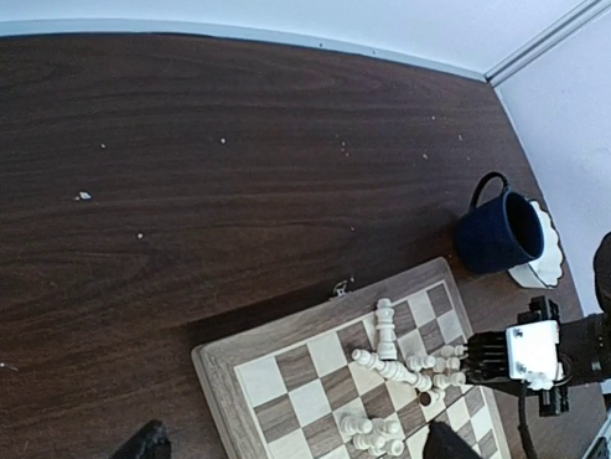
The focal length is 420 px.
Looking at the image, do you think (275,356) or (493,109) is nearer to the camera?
(275,356)

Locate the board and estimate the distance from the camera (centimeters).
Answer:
[258,428], 27.7 centimeters

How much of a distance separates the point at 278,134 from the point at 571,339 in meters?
0.331

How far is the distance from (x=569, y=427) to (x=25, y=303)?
730mm

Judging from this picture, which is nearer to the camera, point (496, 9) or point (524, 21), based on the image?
point (496, 9)

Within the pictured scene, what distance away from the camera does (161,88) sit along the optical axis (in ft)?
1.190

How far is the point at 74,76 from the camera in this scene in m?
0.319

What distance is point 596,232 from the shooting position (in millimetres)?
667

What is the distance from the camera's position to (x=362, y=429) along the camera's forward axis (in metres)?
0.312

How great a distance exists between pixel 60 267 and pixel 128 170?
0.098m

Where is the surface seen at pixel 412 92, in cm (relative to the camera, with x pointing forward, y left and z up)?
(57.7, -15.6, 20.0)

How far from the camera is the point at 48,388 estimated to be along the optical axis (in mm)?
235

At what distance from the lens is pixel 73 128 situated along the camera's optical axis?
0.305 metres

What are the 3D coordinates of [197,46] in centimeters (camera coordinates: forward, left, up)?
(40.2, 11.3, 19.3)

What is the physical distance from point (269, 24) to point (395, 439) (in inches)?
18.79

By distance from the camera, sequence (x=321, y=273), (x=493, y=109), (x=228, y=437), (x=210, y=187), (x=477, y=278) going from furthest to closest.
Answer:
(x=493, y=109) → (x=477, y=278) → (x=321, y=273) → (x=210, y=187) → (x=228, y=437)

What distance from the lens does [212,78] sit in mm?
397

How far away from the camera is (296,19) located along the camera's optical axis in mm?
481
